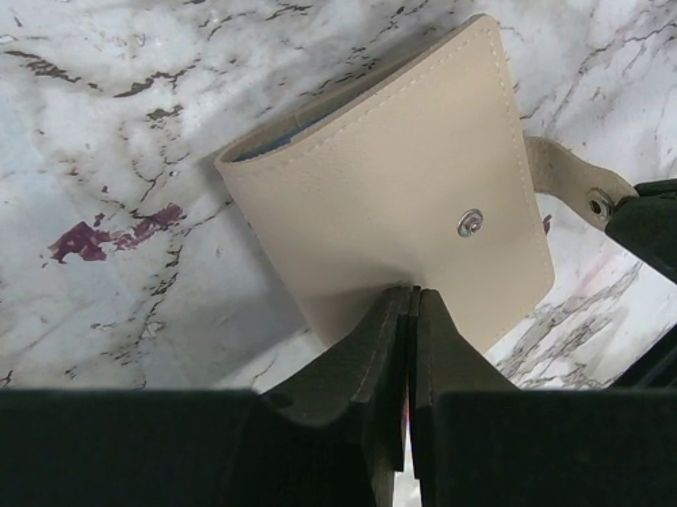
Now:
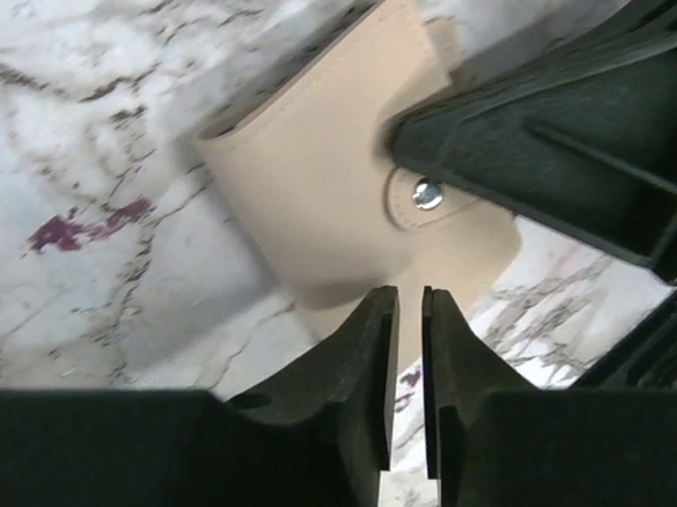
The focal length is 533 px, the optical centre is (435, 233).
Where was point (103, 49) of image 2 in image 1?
[143, 40]
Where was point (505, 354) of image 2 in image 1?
[528, 374]
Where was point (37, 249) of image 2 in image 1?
[58, 258]
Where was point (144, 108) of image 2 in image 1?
[181, 107]
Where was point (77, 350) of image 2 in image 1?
[95, 369]
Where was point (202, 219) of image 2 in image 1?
[233, 230]
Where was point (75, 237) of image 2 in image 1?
[100, 245]
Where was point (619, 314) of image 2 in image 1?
[638, 333]
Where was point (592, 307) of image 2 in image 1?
[613, 326]
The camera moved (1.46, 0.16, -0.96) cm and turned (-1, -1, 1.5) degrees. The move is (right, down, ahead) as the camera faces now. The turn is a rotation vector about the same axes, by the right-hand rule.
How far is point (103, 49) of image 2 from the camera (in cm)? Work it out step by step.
Same point in image 1: (143, 40)
Lens distortion: small
Without the rotation = (143, 40) rotated by (1, 1, -1.5) degrees = (148, 39)
Shift in x = 148 - 103 = 45 px
Pixels from centre = 148 - 435 = -287 px
Depth = (focal length * move right - pixels from centre * move ahead) / shift = (533 * 1.46 - (-287) * (-0.96)) / 45 = (778.18 - 275.52) / 45 = 502.66 / 45 = 11.2 cm
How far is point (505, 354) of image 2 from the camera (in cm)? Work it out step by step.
Same point in image 1: (528, 374)
Lens distortion: small
Without the rotation = (528, 374) rotated by (1, 1, -1.5) degrees = (541, 362)
Shift in x = 541 - 505 = 36 px
Pixels from centre = 541 - 435 = 106 px
Depth = (focal length * move right - pixels from centre * move ahead) / shift = (533 * 1.46 - 106 * (-0.96)) / 36 = (778.18 - (-101.76)) / 36 = 879.94 / 36 = 24.4 cm
